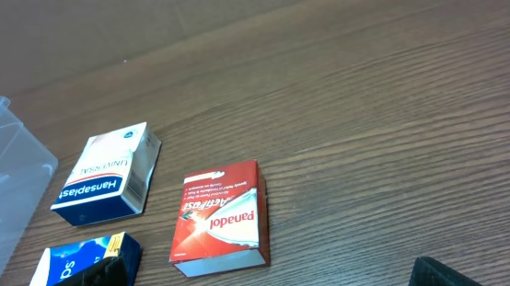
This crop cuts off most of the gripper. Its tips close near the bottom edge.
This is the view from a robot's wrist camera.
In the approach direction, what's the distance between the fingertips and the container at column 14, row 162?
(a) 7.4 cm
(b) 10.7 cm
(c) 22.5 cm
(d) 15.5 cm
c
Is the red caplet box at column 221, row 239 beyond where the jaws end up after a 8 cm advance along their pointing direction?
(a) No
(b) Yes
b
The red caplet box is on the left or the right of the end effector?
(a) right
(b) left
b
Lateral offset direction of the container at column 14, row 162 relative to the TCP: left or right?
(a) right
(b) left
b
